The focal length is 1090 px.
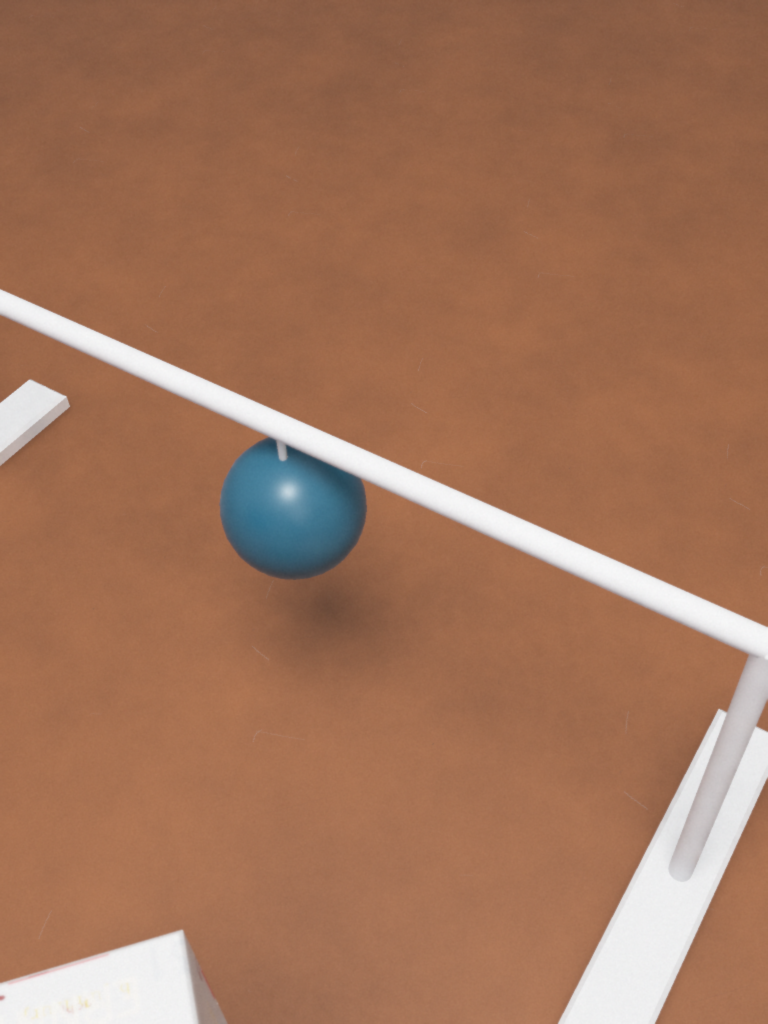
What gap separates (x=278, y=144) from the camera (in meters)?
0.840

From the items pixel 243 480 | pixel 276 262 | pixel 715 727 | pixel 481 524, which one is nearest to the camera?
pixel 481 524

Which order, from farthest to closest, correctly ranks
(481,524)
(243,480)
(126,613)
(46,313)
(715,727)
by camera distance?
(126,613) → (715,727) → (46,313) → (243,480) → (481,524)

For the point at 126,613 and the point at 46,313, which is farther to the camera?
the point at 126,613

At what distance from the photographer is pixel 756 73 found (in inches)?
34.79

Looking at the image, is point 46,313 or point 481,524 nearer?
point 481,524

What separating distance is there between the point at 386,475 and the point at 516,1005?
215 millimetres

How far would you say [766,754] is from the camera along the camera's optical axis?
47.2 cm

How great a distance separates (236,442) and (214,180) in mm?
278

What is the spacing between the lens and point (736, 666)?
51.6cm

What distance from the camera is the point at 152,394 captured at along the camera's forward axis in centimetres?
65.7

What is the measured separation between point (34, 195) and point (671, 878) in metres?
0.648

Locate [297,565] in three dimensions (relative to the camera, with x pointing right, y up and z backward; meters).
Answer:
(-0.032, -0.020, -0.405)

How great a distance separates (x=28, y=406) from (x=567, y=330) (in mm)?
329

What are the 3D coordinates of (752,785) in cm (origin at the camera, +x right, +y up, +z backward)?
(15.6, -11.6, -46.3)

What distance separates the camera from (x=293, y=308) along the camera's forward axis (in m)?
0.706

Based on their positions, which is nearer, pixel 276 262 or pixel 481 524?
pixel 481 524

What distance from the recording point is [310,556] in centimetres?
40.3

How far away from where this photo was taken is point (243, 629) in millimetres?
541

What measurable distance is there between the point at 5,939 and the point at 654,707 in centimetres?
29.7

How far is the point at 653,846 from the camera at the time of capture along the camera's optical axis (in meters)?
0.447

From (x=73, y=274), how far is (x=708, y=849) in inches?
21.34

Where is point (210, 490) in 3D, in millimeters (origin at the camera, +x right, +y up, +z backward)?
(-96, 12, -603)
